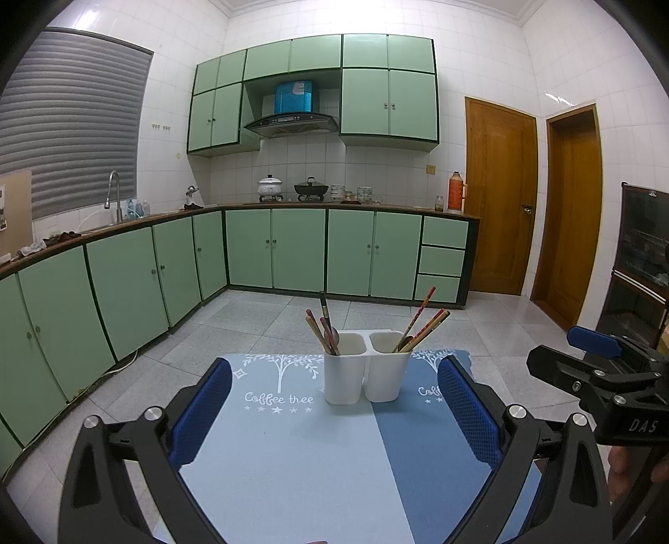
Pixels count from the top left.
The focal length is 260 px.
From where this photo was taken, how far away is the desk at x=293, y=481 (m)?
0.28
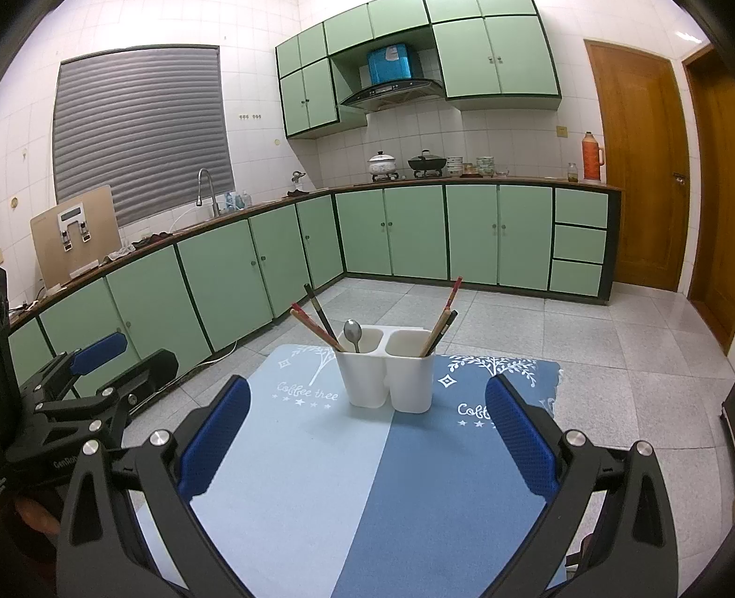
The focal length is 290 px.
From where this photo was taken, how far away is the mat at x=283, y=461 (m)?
0.37
